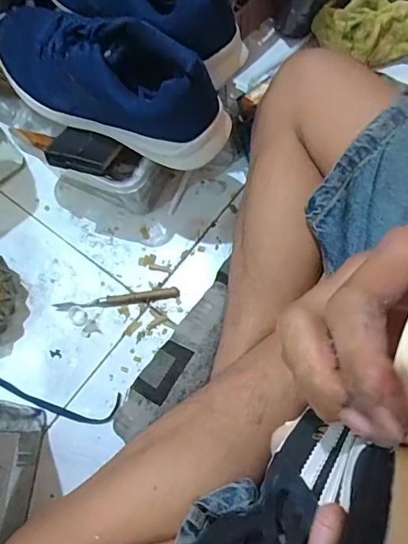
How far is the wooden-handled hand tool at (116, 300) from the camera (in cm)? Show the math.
Edge pixels: (60, 309), (180, 292)
True span across the line of sight ≈ 15.0 cm
Span in the image = √((180 − 60)² + (309 − 292)²) = 121 px
Focal length ≈ 450 px
Depth = focal length × true span / span in the image = 450 × 15.0 / 121 = 55.8 cm
